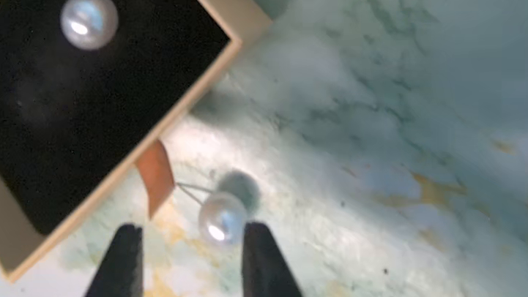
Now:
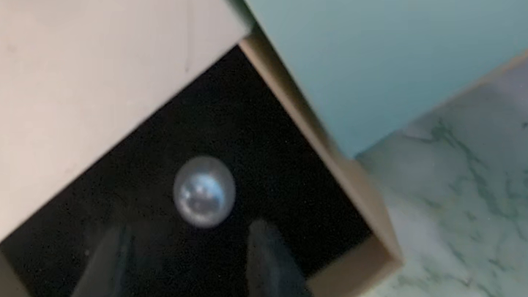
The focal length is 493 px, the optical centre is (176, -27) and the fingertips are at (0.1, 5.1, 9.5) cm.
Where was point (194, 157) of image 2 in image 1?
out of view
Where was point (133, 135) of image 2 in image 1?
out of view
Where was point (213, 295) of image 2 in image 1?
[116, 122]
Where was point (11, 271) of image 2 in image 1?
out of view
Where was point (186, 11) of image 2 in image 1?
out of view
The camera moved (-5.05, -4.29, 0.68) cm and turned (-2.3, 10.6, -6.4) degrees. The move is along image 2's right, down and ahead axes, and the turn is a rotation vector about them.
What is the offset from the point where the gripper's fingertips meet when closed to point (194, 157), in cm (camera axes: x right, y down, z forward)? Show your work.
In image 1: out of view, so can't triangulate
Estimated depth ~ 11.0 cm
Right of the camera ~ 0.4 cm
Down from the camera ~ 3.8 cm
From the fingertips = (right, down, depth) - fingertips = (0.4, 3.8, 11.0) - (0.1, 5.1, 9.5) = (0.3, -1.3, 1.5) cm
Between the fingers? no
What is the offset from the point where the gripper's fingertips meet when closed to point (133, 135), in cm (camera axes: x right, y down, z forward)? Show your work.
In image 1: out of view, so can't triangulate
Estimated depth ~ 11.3 cm
Right of the camera ~ -1.0 cm
Down from the camera ~ 3.5 cm
From the fingertips = (right, down, depth) - fingertips = (-1.0, 3.5, 11.3) - (0.1, 5.1, 9.5) = (-1.1, -1.6, 1.8) cm
Between the fingers? no
